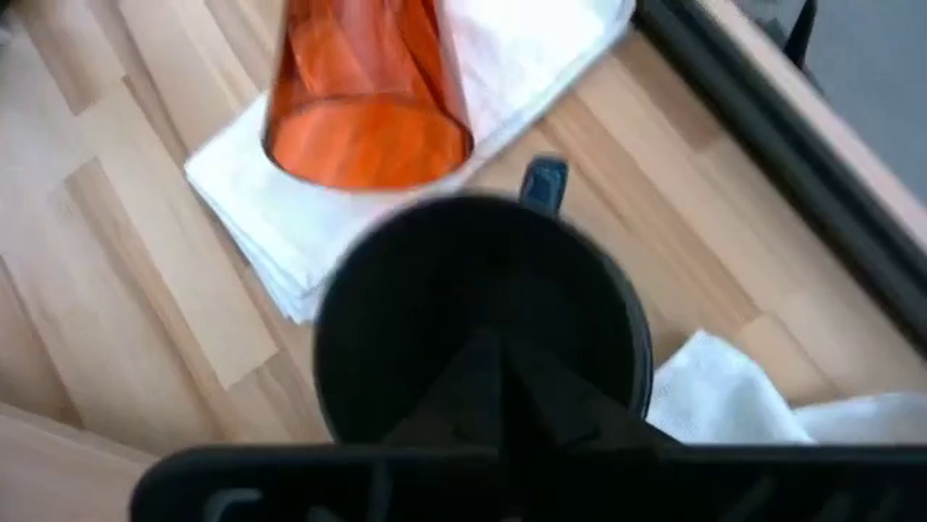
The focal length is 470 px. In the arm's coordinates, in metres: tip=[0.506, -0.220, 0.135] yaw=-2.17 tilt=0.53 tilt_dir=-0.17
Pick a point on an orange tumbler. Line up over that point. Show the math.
Orange tumbler: at (362, 87)
Going straight down, the gripper lands at: (544, 331)
Gap right in the image ≈ -0.057 m
Gap up in the image ≈ 0.088 m
Image right, in the arm's axes = (cos(yaw), sin(yaw)) = (cos(-2.17), sin(-2.17)) = (-0.564, -0.826)
Image up, in the arm's axes = (-sin(yaw), cos(yaw)) = (0.826, -0.564)
Move = gap right × image right + gap up × image up = -0.057 × (-0.564, -0.826) + 0.088 × (0.826, -0.564) = (0.105, -0.003) m
New position = tip + move = (0.506, -0.220) + (0.105, -0.003) = (0.611, -0.223) m
Distance to move = √(0.105² + (-0.003)²) = 0.105 m
Lined up already (within 0.02 m)? 0.105 ≥ 0.02, so no
